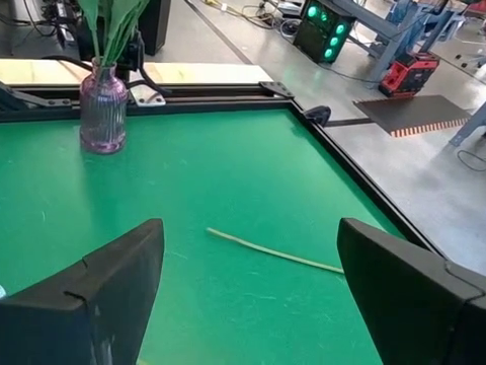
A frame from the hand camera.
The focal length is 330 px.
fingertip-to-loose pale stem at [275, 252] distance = 13.0 in
